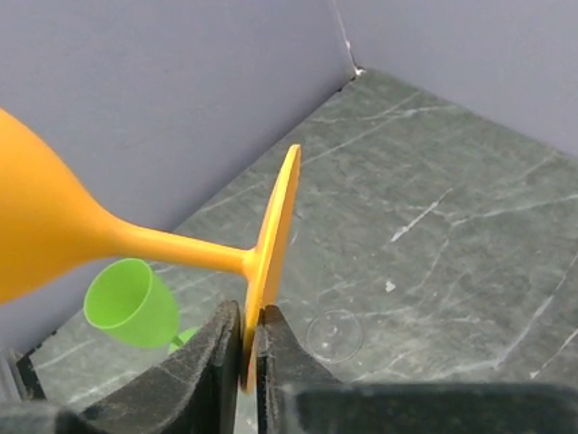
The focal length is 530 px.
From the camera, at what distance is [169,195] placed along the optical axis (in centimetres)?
82.1

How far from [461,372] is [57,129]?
0.559 metres

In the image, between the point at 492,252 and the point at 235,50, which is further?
the point at 235,50

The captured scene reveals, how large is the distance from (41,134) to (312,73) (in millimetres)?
433

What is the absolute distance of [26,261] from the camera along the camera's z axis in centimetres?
15.1

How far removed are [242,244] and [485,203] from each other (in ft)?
1.063

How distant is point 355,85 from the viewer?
876 millimetres

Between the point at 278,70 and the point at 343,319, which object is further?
the point at 278,70

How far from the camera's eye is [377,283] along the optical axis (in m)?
0.640

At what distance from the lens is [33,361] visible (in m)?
0.754

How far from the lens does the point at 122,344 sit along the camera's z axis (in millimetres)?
717

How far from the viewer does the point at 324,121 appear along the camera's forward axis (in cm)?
84.9

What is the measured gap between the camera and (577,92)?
0.589 meters

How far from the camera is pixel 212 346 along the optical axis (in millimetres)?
104

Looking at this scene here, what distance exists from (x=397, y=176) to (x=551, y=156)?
0.188m

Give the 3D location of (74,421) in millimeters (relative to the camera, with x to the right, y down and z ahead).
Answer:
(-13, 13, 32)

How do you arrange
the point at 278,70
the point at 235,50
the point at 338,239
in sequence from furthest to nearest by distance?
the point at 278,70 > the point at 235,50 > the point at 338,239

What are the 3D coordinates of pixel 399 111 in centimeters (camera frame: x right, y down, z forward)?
(16.3, -15.6, 80.6)

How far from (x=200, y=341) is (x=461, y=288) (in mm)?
537

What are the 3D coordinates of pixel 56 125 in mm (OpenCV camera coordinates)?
(-295, -116, 667)

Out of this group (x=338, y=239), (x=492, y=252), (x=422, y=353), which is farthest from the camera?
(x=338, y=239)

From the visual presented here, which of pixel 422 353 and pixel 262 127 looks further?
pixel 262 127

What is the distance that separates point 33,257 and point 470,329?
507mm
